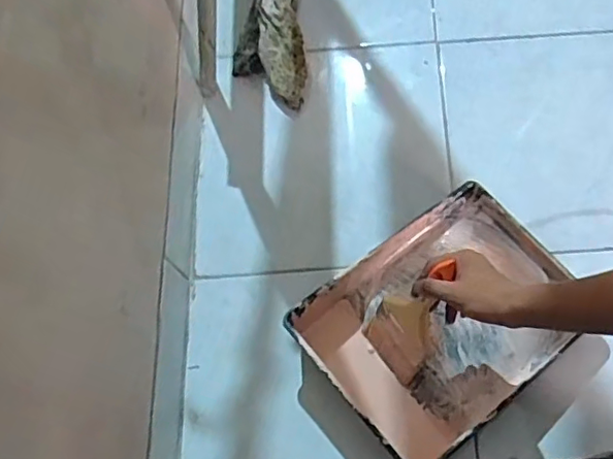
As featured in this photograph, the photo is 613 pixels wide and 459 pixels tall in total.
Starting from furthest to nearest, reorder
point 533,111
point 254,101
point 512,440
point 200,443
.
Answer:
point 254,101 > point 533,111 > point 200,443 > point 512,440

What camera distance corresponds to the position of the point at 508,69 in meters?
0.990

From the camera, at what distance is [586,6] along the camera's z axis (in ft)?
3.299

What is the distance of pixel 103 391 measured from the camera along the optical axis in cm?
69.2

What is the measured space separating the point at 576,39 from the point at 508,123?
8.01 inches

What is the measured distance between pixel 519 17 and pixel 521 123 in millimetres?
201

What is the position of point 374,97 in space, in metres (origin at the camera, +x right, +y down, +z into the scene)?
(0.115, -0.211, 1.017)

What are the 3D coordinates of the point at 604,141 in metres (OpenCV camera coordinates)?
(0.463, -0.139, 0.906)

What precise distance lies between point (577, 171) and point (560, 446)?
1.359ft

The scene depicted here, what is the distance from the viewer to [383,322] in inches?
31.79

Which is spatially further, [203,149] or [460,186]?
[203,149]

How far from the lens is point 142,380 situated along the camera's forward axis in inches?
30.56

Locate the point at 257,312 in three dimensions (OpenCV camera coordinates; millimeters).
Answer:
(-65, 120, 903)

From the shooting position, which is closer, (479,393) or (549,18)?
(479,393)

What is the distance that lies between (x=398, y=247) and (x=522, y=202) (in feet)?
0.680

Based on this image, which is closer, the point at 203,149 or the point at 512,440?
the point at 512,440

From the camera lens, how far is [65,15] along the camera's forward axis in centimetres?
69.6

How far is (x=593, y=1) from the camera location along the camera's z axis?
39.66 inches

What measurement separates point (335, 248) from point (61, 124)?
39.2cm

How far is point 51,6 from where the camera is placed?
668 millimetres

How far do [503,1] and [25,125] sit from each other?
2.525ft

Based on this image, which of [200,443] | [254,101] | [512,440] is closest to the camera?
[512,440]

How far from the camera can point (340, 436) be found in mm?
807
